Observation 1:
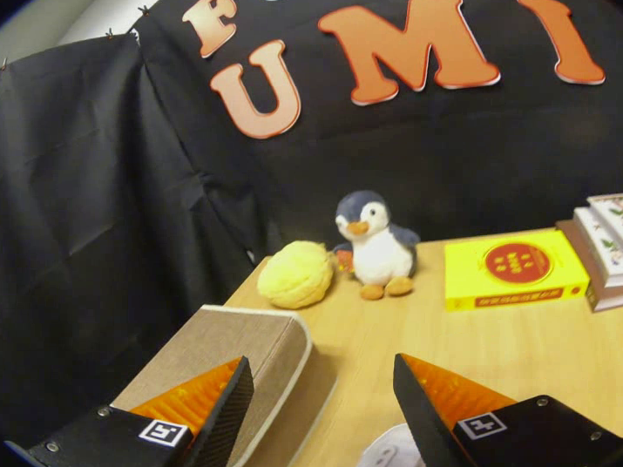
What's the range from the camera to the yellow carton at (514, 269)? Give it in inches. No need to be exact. The yellow carton at (514, 269) appears at a camera distance of 16 inches.
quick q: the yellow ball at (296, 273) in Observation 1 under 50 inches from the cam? Yep
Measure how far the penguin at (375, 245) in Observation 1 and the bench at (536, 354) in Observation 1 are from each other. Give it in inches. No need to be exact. The Euclidean distance from the penguin at (375, 245) in Observation 1 to the bench at (536, 354) in Observation 1 measures 14 inches.
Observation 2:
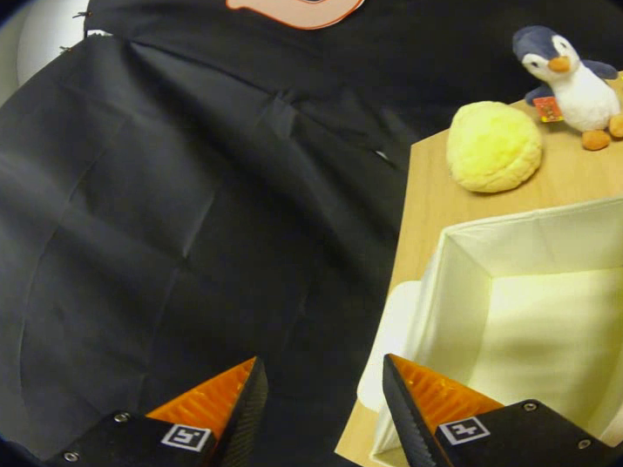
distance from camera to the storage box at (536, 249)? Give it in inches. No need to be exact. The camera is separated from the storage box at (536, 249) by 8 inches.
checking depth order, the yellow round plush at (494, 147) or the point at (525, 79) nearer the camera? Of the yellow round plush at (494, 147) and the point at (525, 79), the one in front from the camera's view is the yellow round plush at (494, 147).
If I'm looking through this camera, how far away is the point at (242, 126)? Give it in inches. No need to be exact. The distance from the camera to the point at (242, 126) comes out to 32 inches.
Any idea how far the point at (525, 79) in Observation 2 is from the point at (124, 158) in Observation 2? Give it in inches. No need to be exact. The point at (525, 79) in Observation 2 and the point at (124, 158) in Observation 2 are 41 inches apart.
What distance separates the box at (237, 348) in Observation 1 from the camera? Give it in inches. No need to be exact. The box at (237, 348) in Observation 1 is at a depth of 12 inches.
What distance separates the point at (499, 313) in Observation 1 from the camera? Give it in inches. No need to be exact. The distance from the camera to the point at (499, 313) in Observation 1 is 15 inches.
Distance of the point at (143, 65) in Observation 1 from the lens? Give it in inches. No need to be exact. The point at (143, 65) in Observation 1 appears at a camera distance of 34 inches.
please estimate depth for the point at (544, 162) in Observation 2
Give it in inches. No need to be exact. The distance between the lens and the point at (544, 162) in Observation 2 is 13 inches.
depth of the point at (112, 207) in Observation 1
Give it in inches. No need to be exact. In camera coordinates, the point at (112, 207) in Observation 1 has a depth of 32 inches.
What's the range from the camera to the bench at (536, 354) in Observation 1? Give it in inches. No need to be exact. Along the camera's viewing axis, the bench at (536, 354) in Observation 1 is 11 inches out.
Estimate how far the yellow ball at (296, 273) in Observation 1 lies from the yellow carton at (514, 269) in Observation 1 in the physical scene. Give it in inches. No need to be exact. The actual distance between the yellow carton at (514, 269) in Observation 1 and the yellow ball at (296, 273) in Observation 1 is close to 16 inches.
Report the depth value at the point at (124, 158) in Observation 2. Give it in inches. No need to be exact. Looking through the camera, the point at (124, 158) in Observation 2 is about 25 inches away.
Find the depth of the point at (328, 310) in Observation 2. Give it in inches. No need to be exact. The distance from the camera to the point at (328, 310) in Observation 2 is 33 inches.
